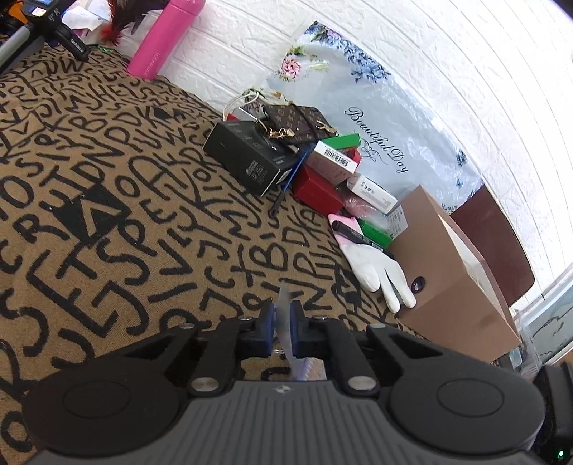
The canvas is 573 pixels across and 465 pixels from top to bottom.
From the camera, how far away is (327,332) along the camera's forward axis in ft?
0.306

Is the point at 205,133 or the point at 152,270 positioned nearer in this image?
the point at 152,270

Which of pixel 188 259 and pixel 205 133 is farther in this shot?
pixel 205 133

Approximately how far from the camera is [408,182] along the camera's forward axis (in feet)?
1.611

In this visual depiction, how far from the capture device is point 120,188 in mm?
193

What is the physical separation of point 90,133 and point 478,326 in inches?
22.25

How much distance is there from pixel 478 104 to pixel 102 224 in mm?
649

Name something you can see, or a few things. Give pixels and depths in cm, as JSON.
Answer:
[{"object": "white glove", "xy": [376, 268], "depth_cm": 33.6}, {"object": "pink bottle", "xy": [161, 39], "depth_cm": 33.2}, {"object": "brown cardboard box", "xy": [455, 286], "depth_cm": 28.0}]

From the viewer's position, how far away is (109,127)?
229 millimetres

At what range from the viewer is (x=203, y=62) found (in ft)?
1.367

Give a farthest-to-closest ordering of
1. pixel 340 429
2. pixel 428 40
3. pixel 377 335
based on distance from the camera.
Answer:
pixel 428 40 → pixel 377 335 → pixel 340 429

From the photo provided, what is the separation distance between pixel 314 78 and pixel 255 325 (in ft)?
1.489

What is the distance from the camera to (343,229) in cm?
35.7

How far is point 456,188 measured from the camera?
18.65 inches

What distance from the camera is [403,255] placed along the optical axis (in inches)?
16.00

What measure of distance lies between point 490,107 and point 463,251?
1.129 ft

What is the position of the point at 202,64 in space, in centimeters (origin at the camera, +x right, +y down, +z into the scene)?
(-15.5, -34.6, 41.9)

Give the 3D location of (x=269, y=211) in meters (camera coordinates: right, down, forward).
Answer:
(-0.016, -0.037, 0.315)
